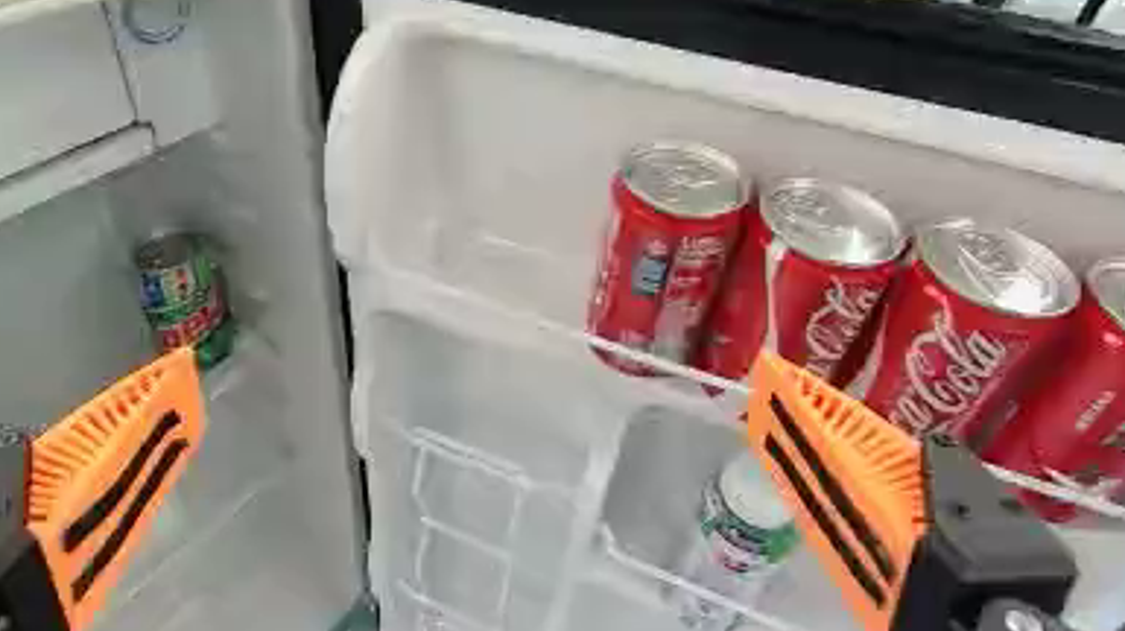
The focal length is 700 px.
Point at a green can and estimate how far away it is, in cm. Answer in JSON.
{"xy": [182, 276], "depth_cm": 52.7}
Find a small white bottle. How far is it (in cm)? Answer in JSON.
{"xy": [746, 538], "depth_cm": 37.2}
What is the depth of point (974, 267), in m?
0.256
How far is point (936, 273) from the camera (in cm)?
25.3
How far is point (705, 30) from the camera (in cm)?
28.3
